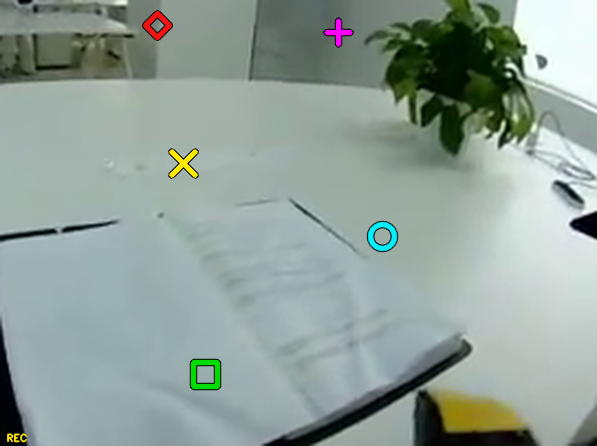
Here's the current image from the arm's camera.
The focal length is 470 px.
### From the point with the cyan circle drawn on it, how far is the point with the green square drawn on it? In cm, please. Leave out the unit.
34

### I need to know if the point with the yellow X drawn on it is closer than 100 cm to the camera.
yes

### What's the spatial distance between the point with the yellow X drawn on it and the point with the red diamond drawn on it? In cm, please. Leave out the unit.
241

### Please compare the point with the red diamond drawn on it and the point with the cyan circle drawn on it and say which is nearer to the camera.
point with the cyan circle drawn on it

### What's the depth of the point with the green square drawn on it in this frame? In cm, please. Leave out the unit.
32

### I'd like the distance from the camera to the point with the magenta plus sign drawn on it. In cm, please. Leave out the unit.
331

